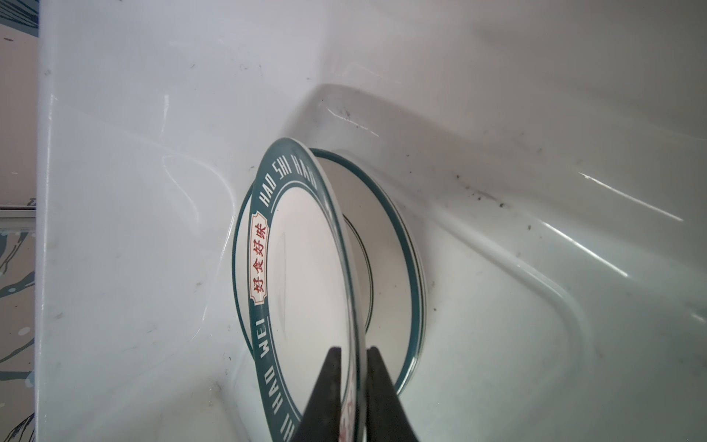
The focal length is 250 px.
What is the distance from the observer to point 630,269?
0.102 m

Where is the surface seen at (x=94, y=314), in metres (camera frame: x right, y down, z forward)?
(-0.193, 0.068, 0.186)

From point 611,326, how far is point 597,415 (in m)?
0.038

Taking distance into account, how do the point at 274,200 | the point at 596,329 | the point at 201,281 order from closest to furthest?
the point at 596,329
the point at 274,200
the point at 201,281

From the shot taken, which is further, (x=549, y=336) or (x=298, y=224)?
(x=298, y=224)

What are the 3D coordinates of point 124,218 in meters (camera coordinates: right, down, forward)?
(-0.156, 0.001, 0.170)

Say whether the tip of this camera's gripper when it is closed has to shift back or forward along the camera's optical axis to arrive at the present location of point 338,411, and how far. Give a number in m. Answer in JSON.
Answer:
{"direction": "back", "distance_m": 0.028}

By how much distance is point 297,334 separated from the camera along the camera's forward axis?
0.582 ft

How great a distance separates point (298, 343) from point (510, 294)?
0.137 m

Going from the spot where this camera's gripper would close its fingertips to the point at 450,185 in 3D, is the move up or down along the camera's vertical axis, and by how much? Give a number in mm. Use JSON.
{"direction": "up", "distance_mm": 68}

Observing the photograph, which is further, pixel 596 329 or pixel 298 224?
pixel 298 224

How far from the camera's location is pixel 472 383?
0.455 ft

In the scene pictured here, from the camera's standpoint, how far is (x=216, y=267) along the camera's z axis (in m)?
0.242

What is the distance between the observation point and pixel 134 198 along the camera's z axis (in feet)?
0.550

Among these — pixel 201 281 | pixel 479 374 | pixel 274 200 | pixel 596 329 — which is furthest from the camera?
pixel 201 281

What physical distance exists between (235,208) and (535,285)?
223 mm

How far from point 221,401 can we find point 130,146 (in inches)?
11.22

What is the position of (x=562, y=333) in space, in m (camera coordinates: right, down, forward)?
(0.098, 0.051, 0.115)

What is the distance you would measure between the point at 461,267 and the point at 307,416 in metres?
0.108

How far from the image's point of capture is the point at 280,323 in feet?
0.623

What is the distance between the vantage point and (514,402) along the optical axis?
127 mm

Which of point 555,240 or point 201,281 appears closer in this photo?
point 555,240

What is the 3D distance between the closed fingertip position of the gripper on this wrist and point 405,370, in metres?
0.068

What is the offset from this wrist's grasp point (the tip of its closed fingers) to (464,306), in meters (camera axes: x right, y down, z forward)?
(0.064, -0.003, 0.046)

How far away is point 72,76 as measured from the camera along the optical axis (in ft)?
0.394

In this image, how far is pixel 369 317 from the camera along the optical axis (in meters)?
0.158

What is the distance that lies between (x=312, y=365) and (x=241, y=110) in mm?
172
